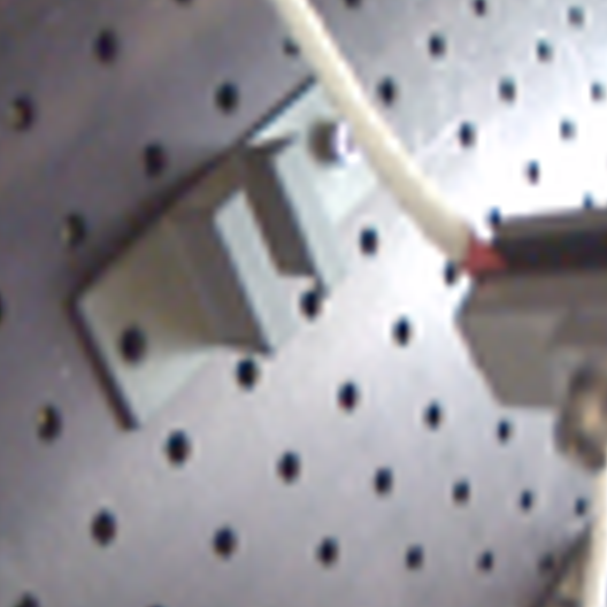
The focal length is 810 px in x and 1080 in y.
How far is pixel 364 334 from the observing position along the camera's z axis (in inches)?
9.42

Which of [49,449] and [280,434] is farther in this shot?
[280,434]

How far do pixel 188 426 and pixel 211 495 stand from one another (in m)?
0.02

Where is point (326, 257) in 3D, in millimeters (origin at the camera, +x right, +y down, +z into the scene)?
(6, -8, 195)

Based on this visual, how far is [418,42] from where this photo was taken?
0.25 metres

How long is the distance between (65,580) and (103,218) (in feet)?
0.22

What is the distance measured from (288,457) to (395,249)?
0.189 feet

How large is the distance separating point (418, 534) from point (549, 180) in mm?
109

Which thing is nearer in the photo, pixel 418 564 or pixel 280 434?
pixel 280 434

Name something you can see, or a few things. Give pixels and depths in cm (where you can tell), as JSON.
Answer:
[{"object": "black perforated board", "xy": [65, 49], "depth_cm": 18.5}, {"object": "cable", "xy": [326, 80]}]

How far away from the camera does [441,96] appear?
255 mm

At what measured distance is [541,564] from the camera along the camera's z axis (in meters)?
0.30

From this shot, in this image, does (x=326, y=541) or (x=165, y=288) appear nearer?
(x=165, y=288)

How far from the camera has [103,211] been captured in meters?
0.19

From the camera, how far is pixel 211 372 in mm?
210

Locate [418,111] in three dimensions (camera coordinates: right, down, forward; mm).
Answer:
(36, -45, 249)

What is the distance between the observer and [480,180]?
266mm

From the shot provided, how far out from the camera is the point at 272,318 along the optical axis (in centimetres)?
18.7
